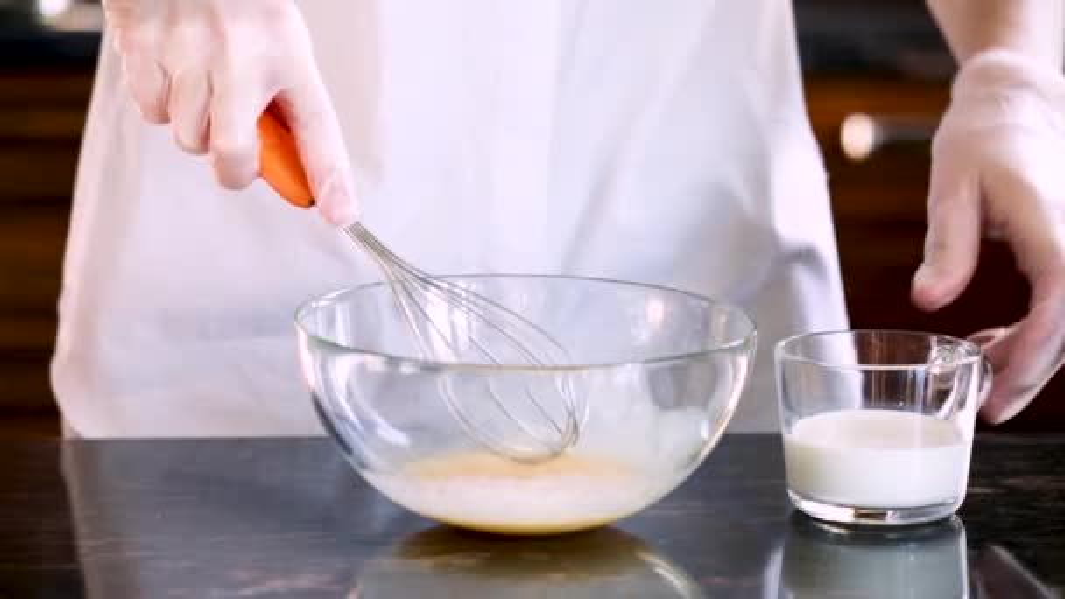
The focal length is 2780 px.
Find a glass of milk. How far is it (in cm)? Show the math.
Pixel: (878, 422)
Opposite edges: (783, 440), (981, 401)
Size in pixels = √((981 - 783)² + (440 - 401)²) = 202 px
Actual size ≈ 9.1 cm
Depth = focal length × actual size / size in pixels = 2780 × 9.1 / 202 = 125.2 cm
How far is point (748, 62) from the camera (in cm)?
164.1
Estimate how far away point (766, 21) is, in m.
1.65
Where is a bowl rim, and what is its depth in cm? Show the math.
Pixel: (531, 368)
Opposite edges: (296, 326), (755, 330)
Size in pixels = √((755 - 296)² + (330 - 326)²) = 459 px
Actual size ≈ 19.3 cm
Depth = focal length × actual size / size in pixels = 2780 × 19.3 / 459 = 116.9 cm
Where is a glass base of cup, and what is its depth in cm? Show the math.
Pixel: (873, 512)
Opposite edges: (792, 503), (953, 514)
Size in pixels = √((953 - 792)² + (514 - 503)²) = 161 px
Actual size ≈ 7.2 cm
Depth = focal length × actual size / size in pixels = 2780 × 7.2 / 161 = 124.3 cm
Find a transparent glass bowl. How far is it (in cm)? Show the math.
Pixel: (612, 373)
Opposite edges: (314, 405), (741, 391)
Size in pixels = √((741 - 314)² + (405 - 391)²) = 427 px
Actual size ≈ 18.6 cm
Depth = focal length × actual size / size in pixels = 2780 × 18.6 / 427 = 121.1 cm
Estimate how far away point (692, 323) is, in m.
1.32
